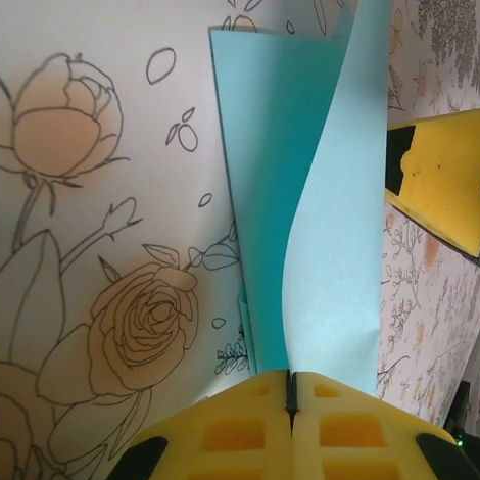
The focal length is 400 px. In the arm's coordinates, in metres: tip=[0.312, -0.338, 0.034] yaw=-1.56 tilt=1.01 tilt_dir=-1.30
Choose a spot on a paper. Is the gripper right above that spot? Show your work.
Paper: at (310, 204)
Spot straight below the gripper: (233, 370)
Offset right in the picture ≈ 0.015 m
Offset up in the picture ≈ 0.042 m
Picture right, in the arm's axes = (cos(yaw), sin(yaw)) = (cos(-1.56), sin(-1.56)) = (0.011, -1.000)
Picture up, in the arm's axes = (-sin(yaw), cos(yaw)) = (1.000, 0.011)
Move = offset right × picture right + offset up × picture up = 0.015 × (0.011, -1.000) + 0.042 × (1.000, 0.011) = (0.042, -0.015) m
New position = tip + move = (0.312, -0.338) + (0.042, -0.015) = (0.354, -0.353) m
Distance to move = √(0.042² + (-0.015)²) = 0.045 m
Lined up (within 0.02 m)? 0.045 ≥ 0.02, so no
